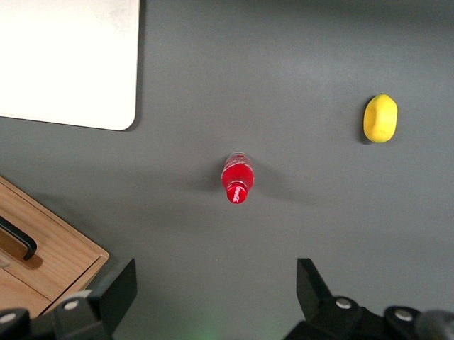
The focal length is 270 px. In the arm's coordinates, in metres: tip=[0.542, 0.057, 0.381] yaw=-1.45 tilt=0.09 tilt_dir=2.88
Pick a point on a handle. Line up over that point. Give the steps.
Handle: at (29, 242)
Going straight down, the gripper lands at: (230, 167)
Error right in the image ≈ -0.338 m
Error up in the image ≈ -0.122 m
Image right, in the arm's axes = (cos(yaw), sin(yaw)) = (cos(-1.45), sin(-1.45)) = (0.121, -0.993)
Image up, in the arm's axes = (-sin(yaw), cos(yaw)) = (0.993, 0.121)
Move = error right × image right + error up × image up = -0.338 × (0.121, -0.993) + (-0.122) × (0.993, 0.121) = (-0.162, 0.321) m
New position = tip + move = (0.542, 0.057) + (-0.162, 0.321) = (0.380, 0.378) m
Length of the move = √((-0.162)² + 0.321²) = 0.360 m
Lined up to begin with (within 0.02 m)? 0.360 ≥ 0.02, so no
